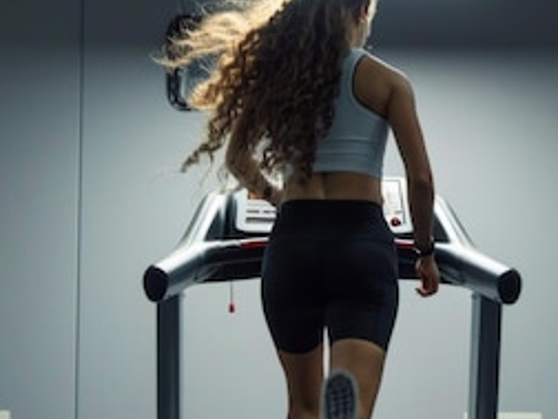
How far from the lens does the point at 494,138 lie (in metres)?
4.84

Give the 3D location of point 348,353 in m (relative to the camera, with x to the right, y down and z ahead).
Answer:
(0.15, 0.31, 2.00)

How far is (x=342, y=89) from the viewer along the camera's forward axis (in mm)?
2080

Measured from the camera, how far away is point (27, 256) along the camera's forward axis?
16.1 ft

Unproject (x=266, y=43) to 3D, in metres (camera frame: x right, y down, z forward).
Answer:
(-0.03, -0.37, 2.14)

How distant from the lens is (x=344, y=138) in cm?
209

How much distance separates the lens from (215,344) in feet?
15.7

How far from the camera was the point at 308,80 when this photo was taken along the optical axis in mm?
2058

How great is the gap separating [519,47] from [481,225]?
0.94 m

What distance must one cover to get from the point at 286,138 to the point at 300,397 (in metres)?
0.60

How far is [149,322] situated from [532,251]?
6.48 feet

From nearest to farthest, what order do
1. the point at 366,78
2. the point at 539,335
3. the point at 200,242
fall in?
the point at 366,78
the point at 200,242
the point at 539,335

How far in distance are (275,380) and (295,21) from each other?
2.94 m

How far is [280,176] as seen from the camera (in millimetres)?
2226

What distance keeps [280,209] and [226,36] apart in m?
0.43

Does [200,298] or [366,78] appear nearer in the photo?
[366,78]

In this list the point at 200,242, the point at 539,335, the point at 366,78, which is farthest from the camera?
the point at 539,335

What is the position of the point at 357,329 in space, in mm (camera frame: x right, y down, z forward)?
(169, 256, 2019)

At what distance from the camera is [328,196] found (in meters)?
2.09

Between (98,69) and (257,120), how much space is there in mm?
3050

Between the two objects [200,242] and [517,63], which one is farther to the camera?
[517,63]

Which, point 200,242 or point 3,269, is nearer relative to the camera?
point 200,242

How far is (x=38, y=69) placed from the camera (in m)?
5.01
